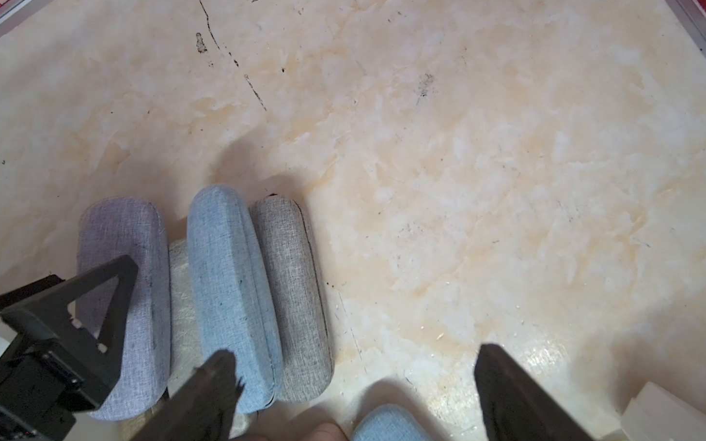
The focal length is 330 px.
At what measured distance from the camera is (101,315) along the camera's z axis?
0.247 meters

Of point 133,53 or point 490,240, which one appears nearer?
point 490,240

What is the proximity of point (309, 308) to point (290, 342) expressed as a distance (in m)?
0.030

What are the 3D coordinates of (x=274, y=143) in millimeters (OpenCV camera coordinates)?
(-77, -72, 318)

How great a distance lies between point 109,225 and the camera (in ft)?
0.914

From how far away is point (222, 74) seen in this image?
328 millimetres

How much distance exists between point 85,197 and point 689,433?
1.745ft

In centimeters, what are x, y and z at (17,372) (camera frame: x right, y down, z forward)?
(-17.2, 7.2, 17.4)

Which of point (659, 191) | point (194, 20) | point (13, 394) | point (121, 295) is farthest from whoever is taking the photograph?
point (194, 20)

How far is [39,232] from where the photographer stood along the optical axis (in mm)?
360

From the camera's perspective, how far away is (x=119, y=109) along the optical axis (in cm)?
34.7

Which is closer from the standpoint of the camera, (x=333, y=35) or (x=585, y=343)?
(x=585, y=343)

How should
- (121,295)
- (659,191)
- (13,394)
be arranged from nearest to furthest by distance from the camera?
1. (13,394)
2. (121,295)
3. (659,191)

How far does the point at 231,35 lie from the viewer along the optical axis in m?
0.327

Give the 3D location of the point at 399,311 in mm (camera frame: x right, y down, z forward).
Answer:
(41, 75, 297)

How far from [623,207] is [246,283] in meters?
0.307

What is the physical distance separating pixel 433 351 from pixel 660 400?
0.153m

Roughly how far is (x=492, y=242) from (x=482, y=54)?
0.158 m

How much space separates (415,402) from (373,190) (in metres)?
0.176

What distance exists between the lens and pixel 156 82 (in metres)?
0.340

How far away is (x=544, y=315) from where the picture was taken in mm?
277

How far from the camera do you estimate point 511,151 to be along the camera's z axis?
0.282 meters

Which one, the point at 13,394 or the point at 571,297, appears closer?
the point at 13,394
